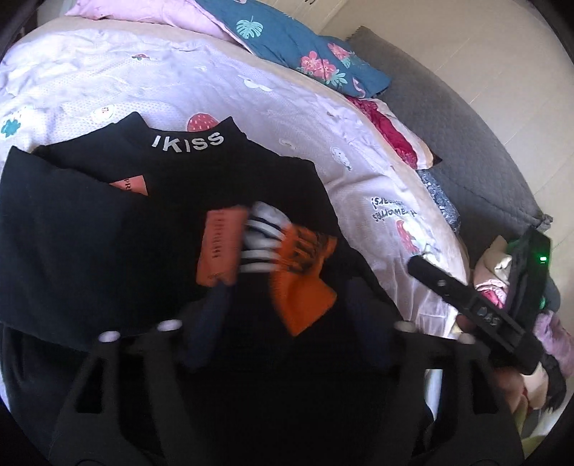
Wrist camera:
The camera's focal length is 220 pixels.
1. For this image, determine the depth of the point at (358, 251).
Close to 28.0 cm.
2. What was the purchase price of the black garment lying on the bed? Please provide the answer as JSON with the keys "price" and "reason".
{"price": null, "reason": "The price cannot be determined from the photo."}
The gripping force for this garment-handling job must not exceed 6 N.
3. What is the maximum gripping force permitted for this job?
The maximum permitted gripping force is 6 N.
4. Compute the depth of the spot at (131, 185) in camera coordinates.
About 16.3 cm from the camera.
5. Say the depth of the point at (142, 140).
19.1 cm, roughly.
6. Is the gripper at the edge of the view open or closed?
It is open.
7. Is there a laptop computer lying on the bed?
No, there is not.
